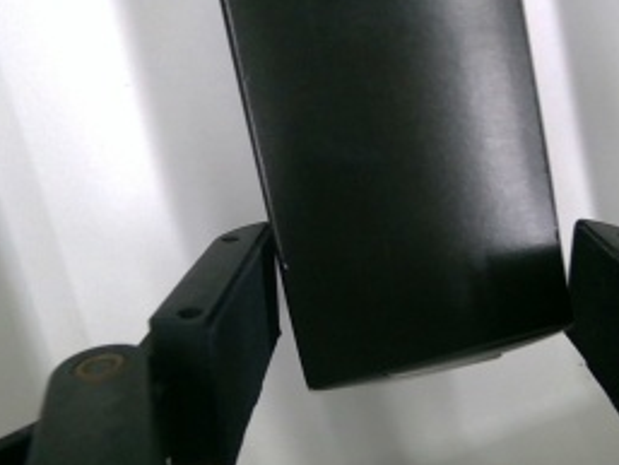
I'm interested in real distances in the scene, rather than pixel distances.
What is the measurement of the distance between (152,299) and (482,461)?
0.107 m

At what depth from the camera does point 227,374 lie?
0.073 m

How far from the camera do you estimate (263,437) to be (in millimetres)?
149

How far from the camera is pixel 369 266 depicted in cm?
8.8

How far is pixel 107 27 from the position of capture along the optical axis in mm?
135

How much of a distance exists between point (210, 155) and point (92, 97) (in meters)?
0.031

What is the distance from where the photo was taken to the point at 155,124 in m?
0.138

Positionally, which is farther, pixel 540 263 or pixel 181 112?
pixel 181 112

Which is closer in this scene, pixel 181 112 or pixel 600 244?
pixel 600 244

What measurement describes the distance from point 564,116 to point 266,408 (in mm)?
120

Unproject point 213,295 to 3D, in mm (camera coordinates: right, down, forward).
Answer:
(-13, 8, 74)

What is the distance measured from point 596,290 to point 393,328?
34 millimetres

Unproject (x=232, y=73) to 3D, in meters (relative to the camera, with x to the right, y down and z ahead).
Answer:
(-0.019, -0.041, 0.137)

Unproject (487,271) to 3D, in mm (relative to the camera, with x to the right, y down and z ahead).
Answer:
(31, 7, 89)

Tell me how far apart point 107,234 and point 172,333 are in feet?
0.265

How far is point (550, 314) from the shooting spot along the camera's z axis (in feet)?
0.292

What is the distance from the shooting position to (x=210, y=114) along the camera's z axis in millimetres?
138

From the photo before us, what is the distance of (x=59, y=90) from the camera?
13.6cm

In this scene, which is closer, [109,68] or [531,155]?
[531,155]

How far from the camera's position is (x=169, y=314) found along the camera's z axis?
0.230ft

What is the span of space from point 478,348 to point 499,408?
7.5cm
